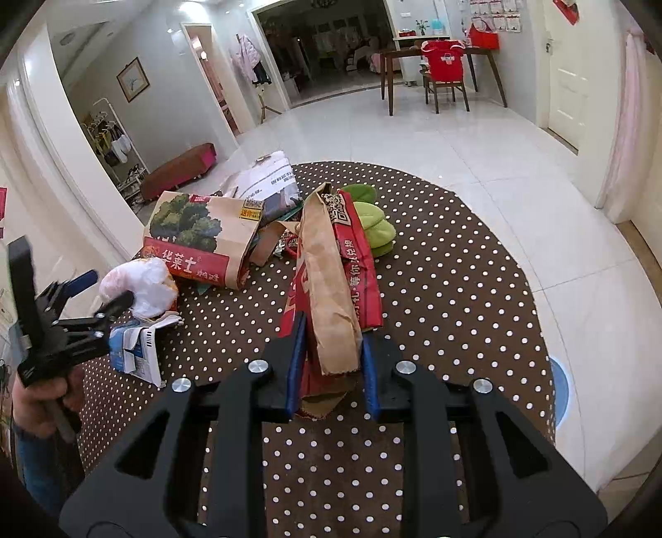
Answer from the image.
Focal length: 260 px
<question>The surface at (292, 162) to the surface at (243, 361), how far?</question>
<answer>88.4 in</answer>
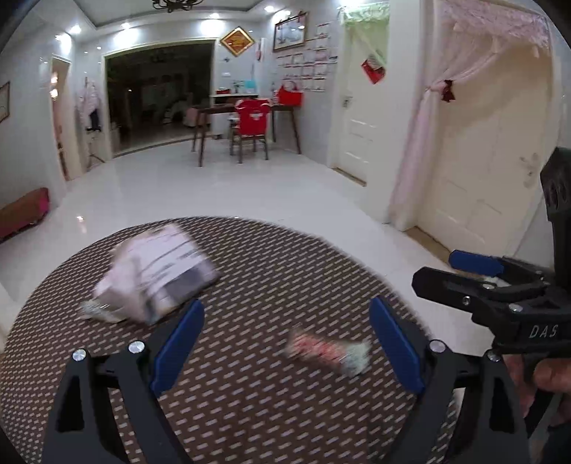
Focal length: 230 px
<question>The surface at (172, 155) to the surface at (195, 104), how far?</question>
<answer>75.7 in</answer>
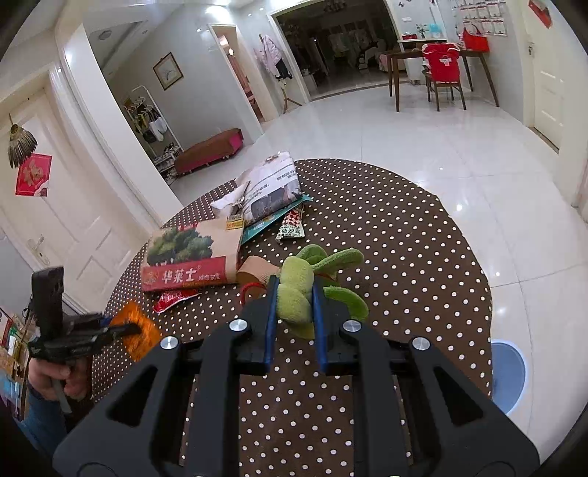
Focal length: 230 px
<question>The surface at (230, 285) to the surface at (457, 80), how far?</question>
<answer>113.9 in</answer>
